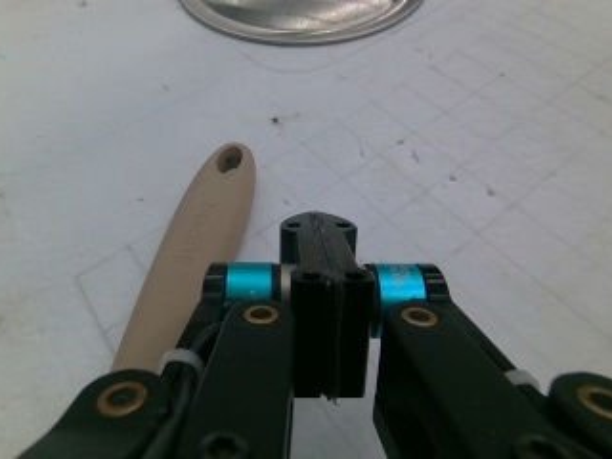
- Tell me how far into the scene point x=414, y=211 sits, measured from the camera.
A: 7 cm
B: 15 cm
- B
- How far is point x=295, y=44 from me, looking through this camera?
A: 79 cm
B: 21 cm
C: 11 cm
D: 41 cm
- B
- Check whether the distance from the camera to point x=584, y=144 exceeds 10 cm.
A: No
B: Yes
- B
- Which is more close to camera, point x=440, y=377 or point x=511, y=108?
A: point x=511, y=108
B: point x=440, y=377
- B
